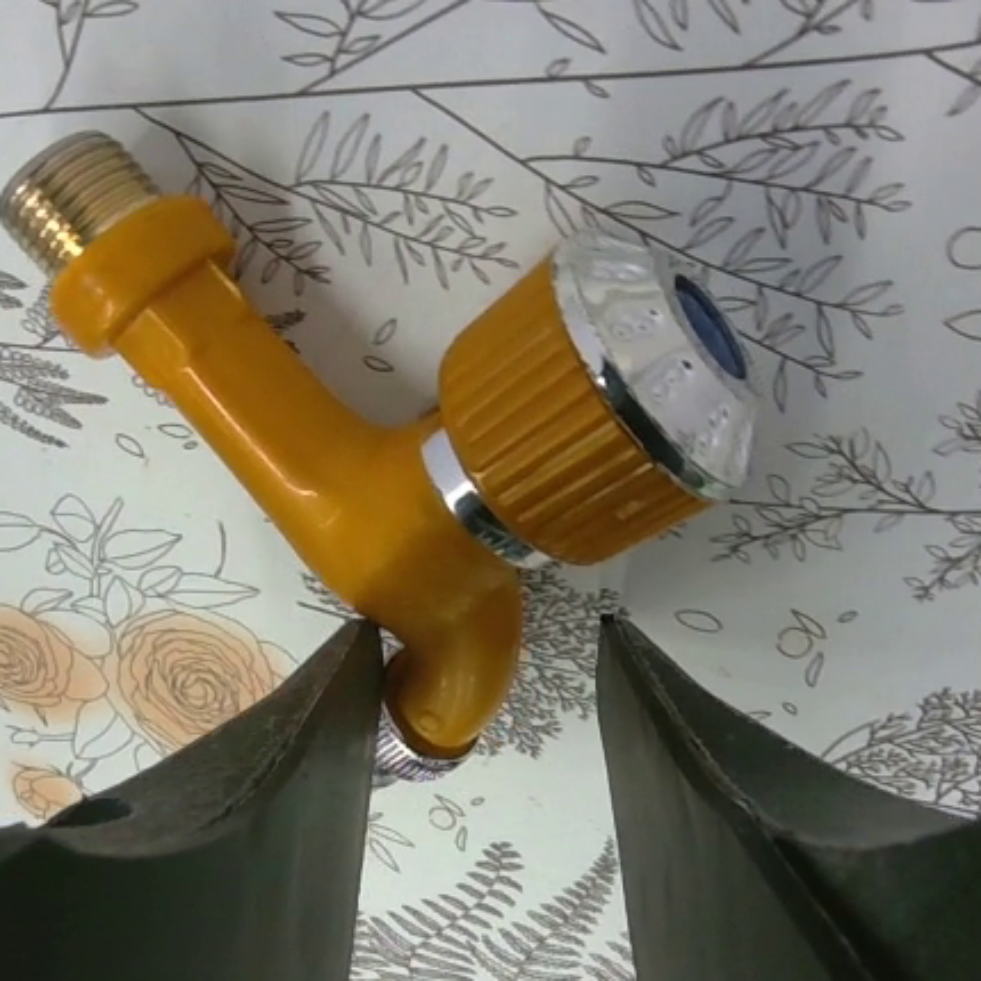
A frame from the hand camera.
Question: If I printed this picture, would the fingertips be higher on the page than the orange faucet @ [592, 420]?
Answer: no

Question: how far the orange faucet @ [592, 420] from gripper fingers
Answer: 2.3in

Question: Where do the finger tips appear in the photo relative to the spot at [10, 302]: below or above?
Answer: below

